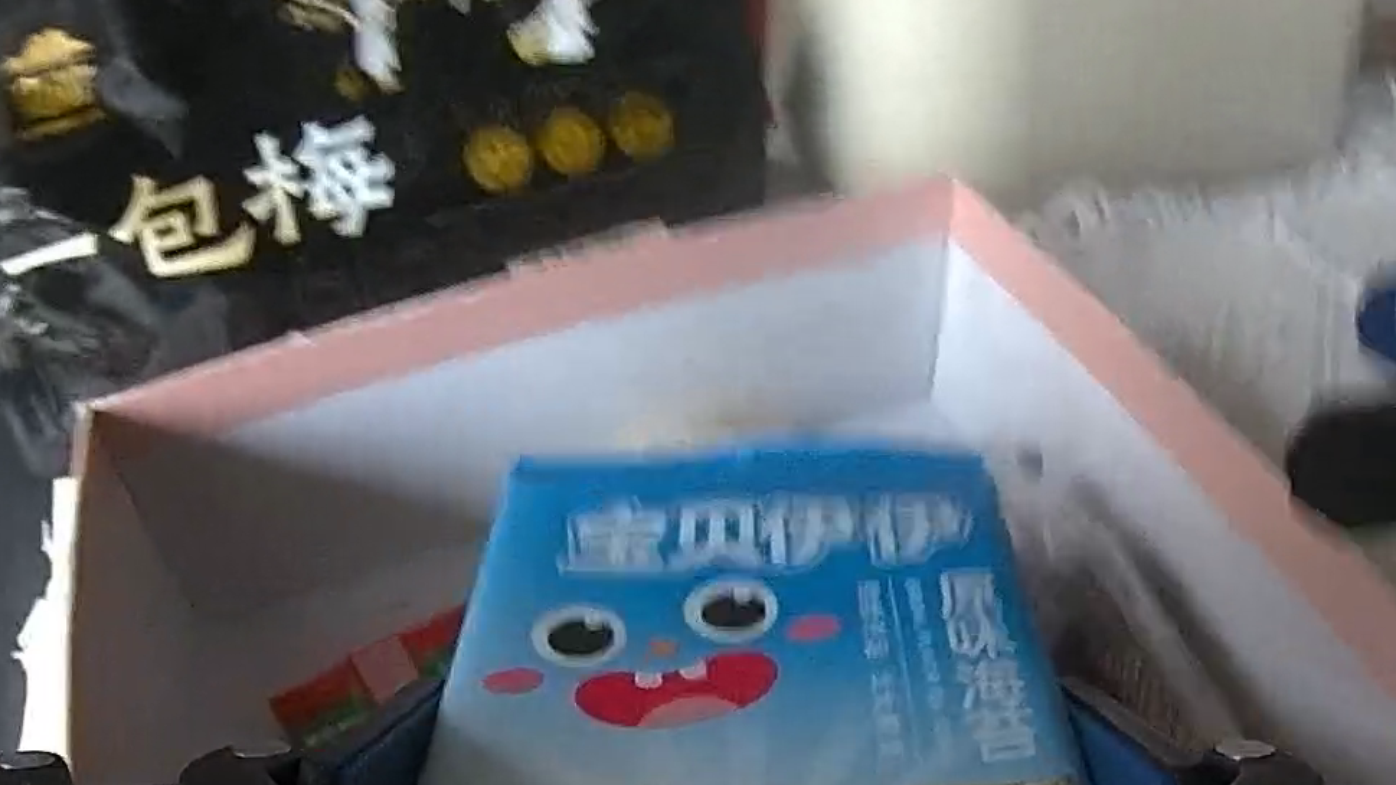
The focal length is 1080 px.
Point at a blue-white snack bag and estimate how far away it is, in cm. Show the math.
Location: (752, 726)
Endpoints: (436, 730), (1064, 716)
Apparent size = √((1064 - 436)² + (730 - 716)²) = 628 px
True size ≈ 7.9 cm
Depth = focal length × true size / apparent size = 1080 × 7.9 / 628 = 13.6 cm
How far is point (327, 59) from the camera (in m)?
0.25
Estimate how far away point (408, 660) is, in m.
0.21
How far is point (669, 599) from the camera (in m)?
0.15
